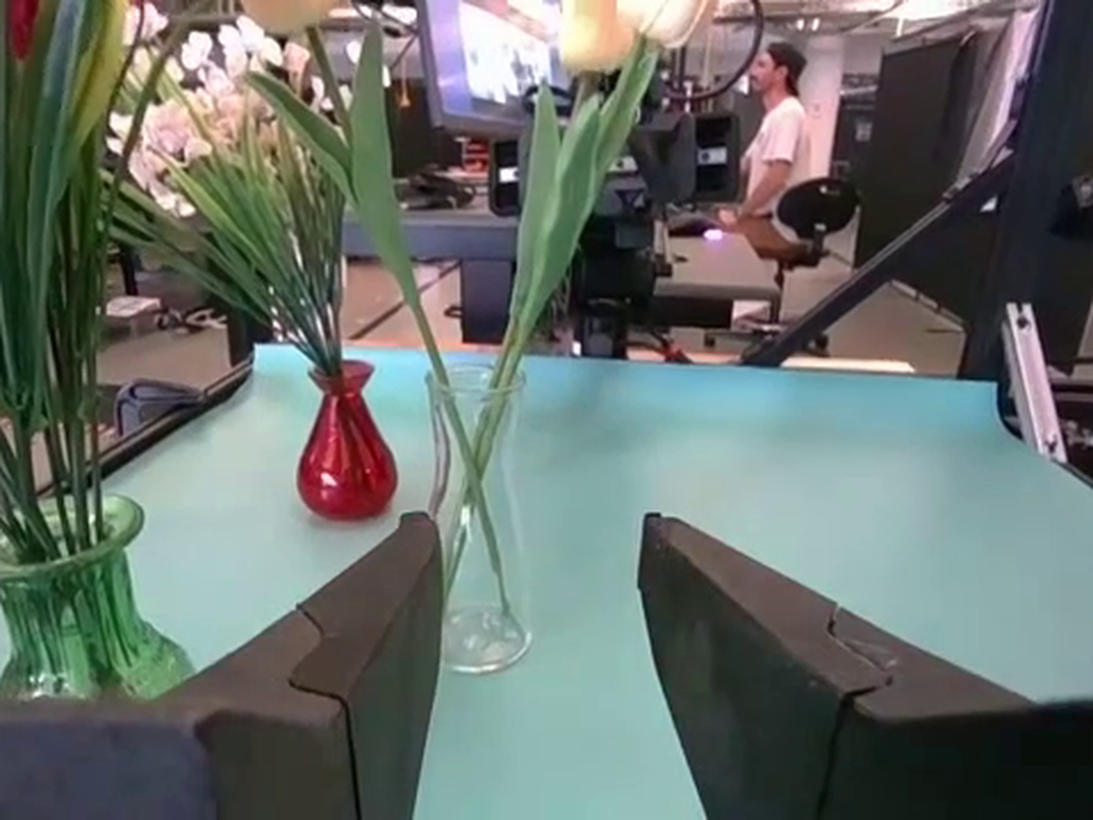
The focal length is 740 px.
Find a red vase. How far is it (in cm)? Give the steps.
Pixel: (347, 463)
Endpoints: (348, 361), (348, 520)
Size in pixels = 520 − 361 = 159 px
Physical size ≈ 10.6 cm
Depth = focal length × physical size ÷ size in pixels = 740 × 10.6 ÷ 159 = 49.3 cm
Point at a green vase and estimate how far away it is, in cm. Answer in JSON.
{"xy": [89, 652], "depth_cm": 22.4}
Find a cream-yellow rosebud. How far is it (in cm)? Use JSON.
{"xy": [595, 44], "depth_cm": 24.3}
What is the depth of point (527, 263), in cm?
29.0
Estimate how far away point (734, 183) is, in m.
0.525
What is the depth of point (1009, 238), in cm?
64.9
